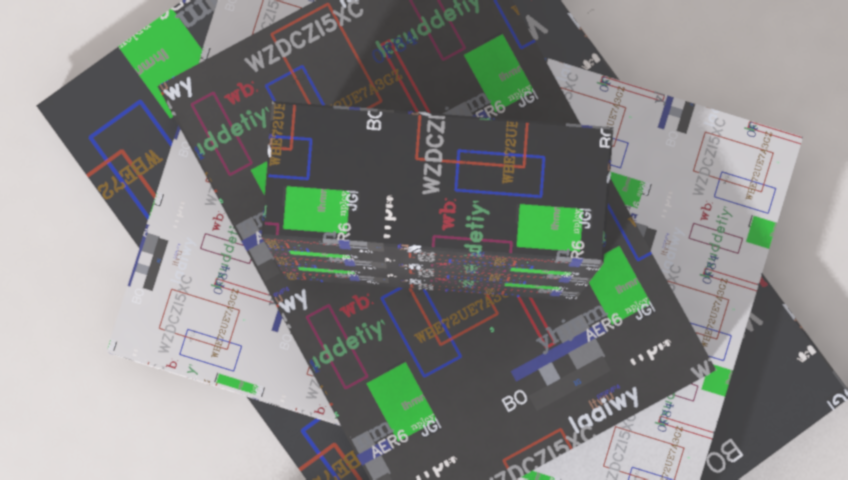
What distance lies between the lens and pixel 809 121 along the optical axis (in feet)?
3.63

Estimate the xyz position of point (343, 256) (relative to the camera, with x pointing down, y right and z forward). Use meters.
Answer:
(0.005, -0.023, 0.918)

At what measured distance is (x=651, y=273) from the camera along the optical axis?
3.404 ft

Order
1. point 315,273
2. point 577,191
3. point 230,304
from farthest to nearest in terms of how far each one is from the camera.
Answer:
point 230,304
point 315,273
point 577,191

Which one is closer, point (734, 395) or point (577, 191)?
point (577, 191)

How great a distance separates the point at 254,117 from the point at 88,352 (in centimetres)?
11.7

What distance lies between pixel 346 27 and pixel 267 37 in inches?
1.04

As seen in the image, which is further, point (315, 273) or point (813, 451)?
point (813, 451)

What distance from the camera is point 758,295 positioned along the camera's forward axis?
108.8 centimetres

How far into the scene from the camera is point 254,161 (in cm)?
104.0

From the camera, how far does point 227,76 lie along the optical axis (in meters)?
1.04

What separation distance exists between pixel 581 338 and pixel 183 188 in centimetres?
14.6

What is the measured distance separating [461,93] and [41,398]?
18.8 centimetres

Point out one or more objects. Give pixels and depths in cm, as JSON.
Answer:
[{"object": "box", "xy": [436, 200], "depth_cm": 87.0}]

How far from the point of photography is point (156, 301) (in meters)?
1.06

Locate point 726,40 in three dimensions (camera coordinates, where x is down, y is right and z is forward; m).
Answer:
(-0.070, 0.107, 1.110)

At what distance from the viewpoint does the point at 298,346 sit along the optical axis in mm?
1036

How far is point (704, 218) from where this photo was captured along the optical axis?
1.07 meters
